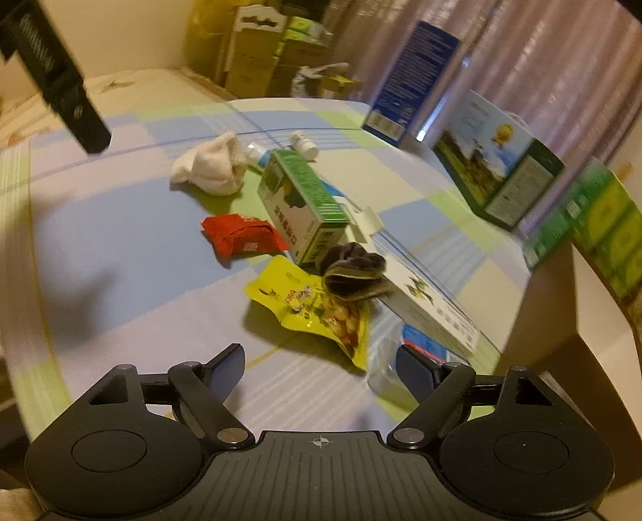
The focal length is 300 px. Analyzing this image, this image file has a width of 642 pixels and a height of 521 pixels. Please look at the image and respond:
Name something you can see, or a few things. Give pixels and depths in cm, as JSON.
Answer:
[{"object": "yellow snack pouch", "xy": [313, 309], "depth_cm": 20.7}]

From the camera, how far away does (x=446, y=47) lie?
0.408 m

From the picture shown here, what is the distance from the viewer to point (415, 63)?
45.3 centimetres

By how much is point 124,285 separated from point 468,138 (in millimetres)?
684

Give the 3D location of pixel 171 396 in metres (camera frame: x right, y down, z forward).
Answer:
(-0.046, 0.037, 0.081)

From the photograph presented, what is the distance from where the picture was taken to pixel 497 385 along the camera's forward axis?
7.9 cm

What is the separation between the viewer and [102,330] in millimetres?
154

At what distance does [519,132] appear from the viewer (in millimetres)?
419

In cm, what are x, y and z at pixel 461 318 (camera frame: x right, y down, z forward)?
(12.9, 3.7, 25.3)

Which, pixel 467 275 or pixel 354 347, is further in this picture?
pixel 467 275

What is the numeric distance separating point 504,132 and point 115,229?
24.94 inches

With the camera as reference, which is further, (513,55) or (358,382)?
(513,55)

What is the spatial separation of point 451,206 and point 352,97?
34.81 inches

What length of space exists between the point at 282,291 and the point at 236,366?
0.096 m

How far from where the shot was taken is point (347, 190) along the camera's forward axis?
14.67 inches

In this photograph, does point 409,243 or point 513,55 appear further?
point 513,55

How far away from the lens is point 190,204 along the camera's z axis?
9.97 inches

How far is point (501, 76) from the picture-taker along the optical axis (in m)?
1.008
